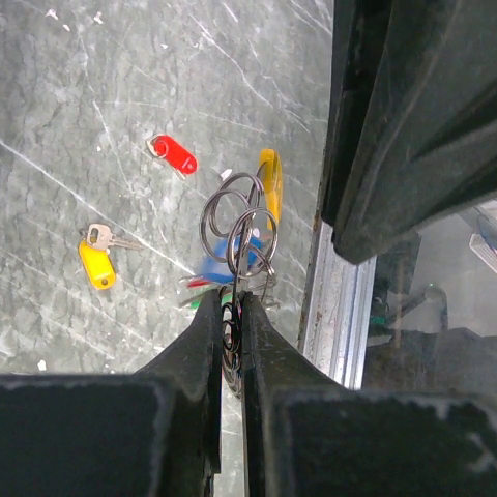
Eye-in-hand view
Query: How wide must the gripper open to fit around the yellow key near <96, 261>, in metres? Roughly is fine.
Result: 0.02 metres
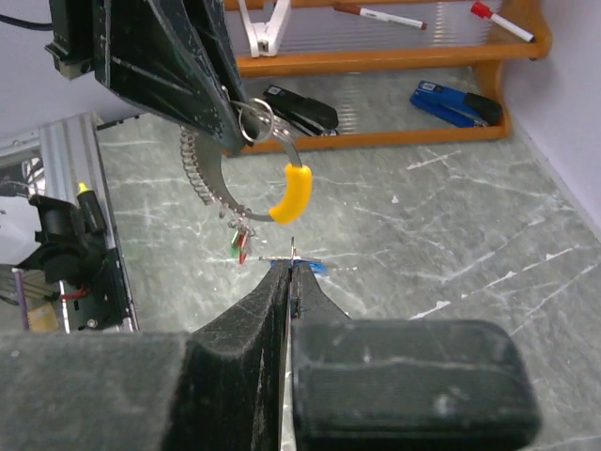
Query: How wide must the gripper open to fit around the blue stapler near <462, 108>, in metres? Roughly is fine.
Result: 0.05 metres
